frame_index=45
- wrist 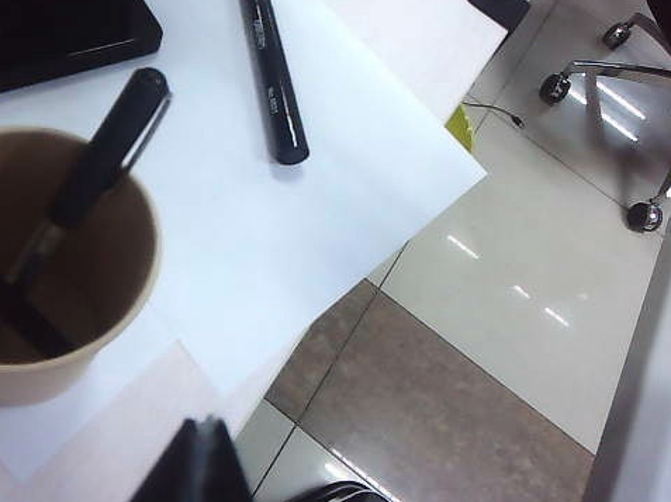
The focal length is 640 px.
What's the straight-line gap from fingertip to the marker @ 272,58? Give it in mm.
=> 279 mm
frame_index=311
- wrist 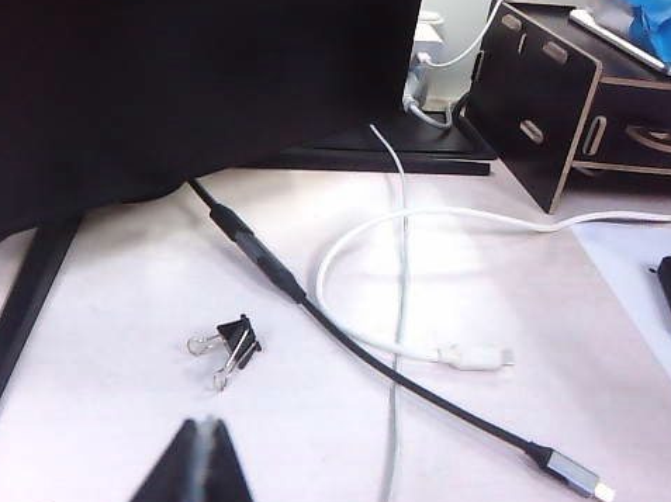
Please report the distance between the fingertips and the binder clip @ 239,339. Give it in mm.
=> 226 mm
